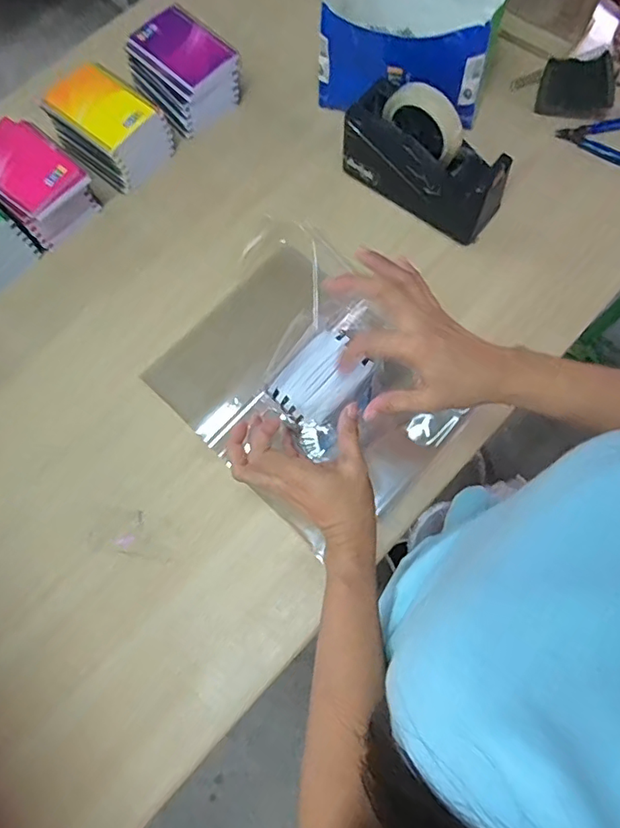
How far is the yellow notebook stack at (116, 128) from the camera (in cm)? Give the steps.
Edges: (57, 81), (157, 170)
Real span ≈ 17.7 cm
Span in the image = √((157 - 57)² + (170 - 81)²) = 134 px
Focal length ≈ 510 px
Distance = focal length × real span / span in the image = 510 × 17.7 / 134 = 67.4 cm
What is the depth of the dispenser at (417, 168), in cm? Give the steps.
Edges: (346, 112), (500, 206)
Real span ≈ 22.1 cm
Span in the image = √((500 - 346)² + (206 - 112)²) = 180 px
Distance = focal length × real span / span in the image = 510 × 22.1 / 180 = 62.6 cm
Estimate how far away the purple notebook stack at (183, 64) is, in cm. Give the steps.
Edges: (143, 23), (226, 113)
Real span ≈ 16.9 cm
Span in the image = √((226 - 143)² + (113 - 23)²) = 122 px
Distance = focal length × real span / span in the image = 510 × 16.9 / 122 = 70.6 cm
